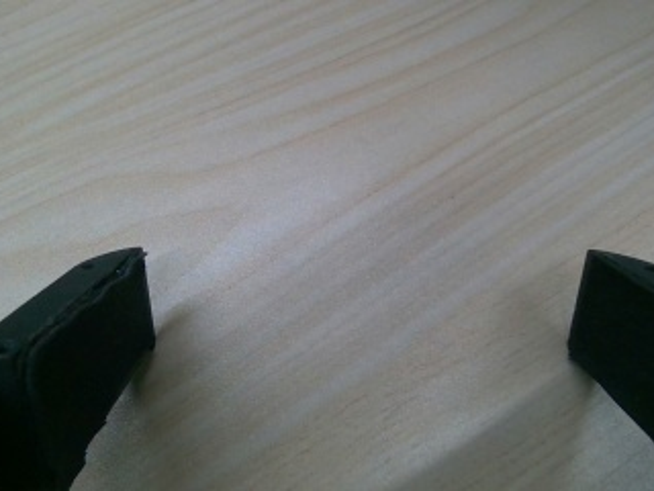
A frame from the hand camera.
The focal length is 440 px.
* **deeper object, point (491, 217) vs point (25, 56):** point (25, 56)
